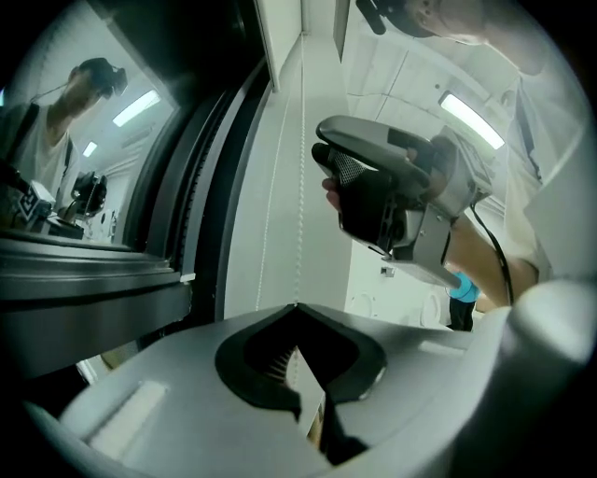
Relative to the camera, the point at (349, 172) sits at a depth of 134 millimeters.
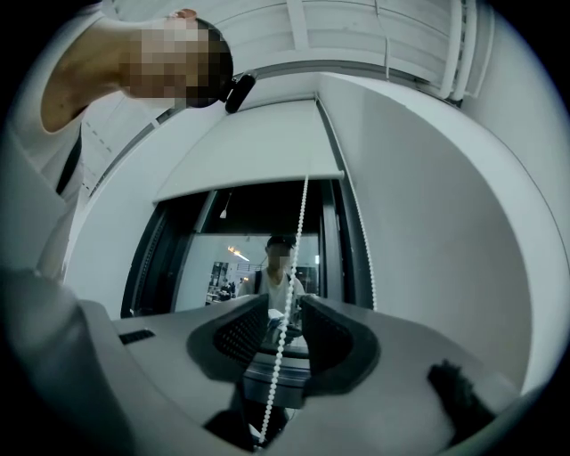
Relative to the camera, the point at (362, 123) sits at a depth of 218 millimeters.
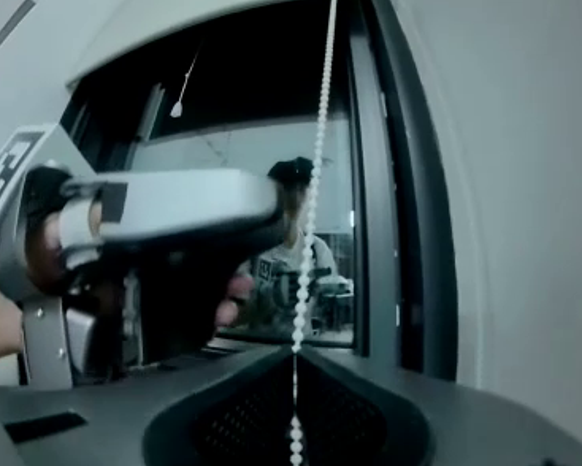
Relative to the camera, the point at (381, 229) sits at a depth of 261 millimeters.
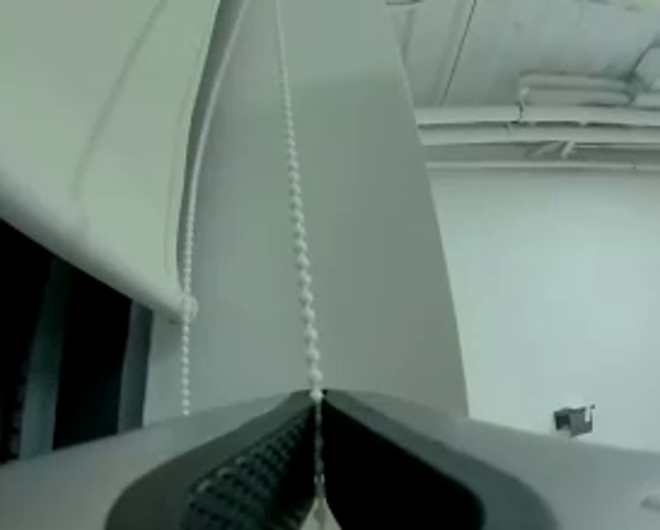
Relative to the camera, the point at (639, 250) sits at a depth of 2012 millimeters.
